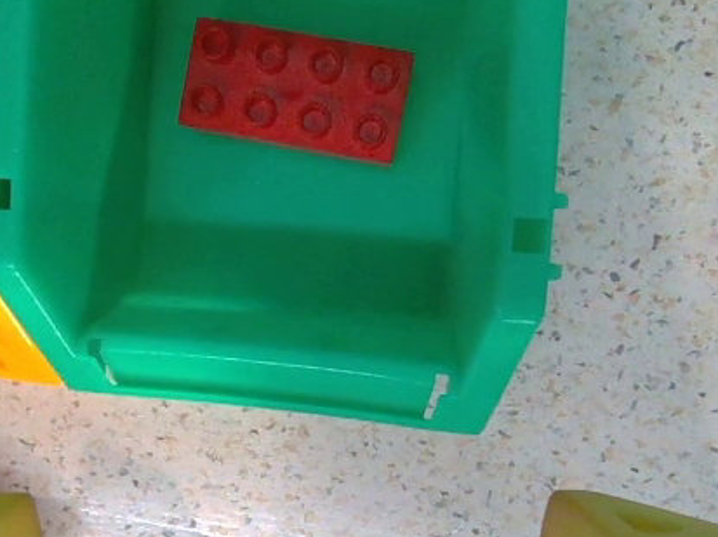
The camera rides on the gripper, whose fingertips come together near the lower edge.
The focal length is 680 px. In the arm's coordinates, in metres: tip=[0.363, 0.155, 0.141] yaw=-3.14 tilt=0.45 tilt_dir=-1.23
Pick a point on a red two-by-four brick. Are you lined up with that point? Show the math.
Red two-by-four brick: at (273, 86)
Going straight down, the gripper lands at: (340, 389)
Offset right in the image ≈ -0.020 m
Offset up in the image ≈ 0.084 m
Image right, in the arm's axes = (cos(yaw), sin(yaw)) = (cos(-3.14), sin(-3.14)) = (-1.000, -0.002)
Image up, in the arm's axes = (-sin(yaw), cos(yaw)) = (0.002, -1.000)
Move = offset right × image right + offset up × image up = -0.020 × (-1.000, -0.002) + 0.084 × (0.002, -1.000) = (0.020, -0.084) m
Goal = tip + move = (0.363, 0.155) + (0.020, -0.084) = (0.383, 0.071) m
Distance to move = √(0.020² + (-0.084)²) = 0.086 m
Lined up (within 0.02 m)? 0.086 ≥ 0.02, so no
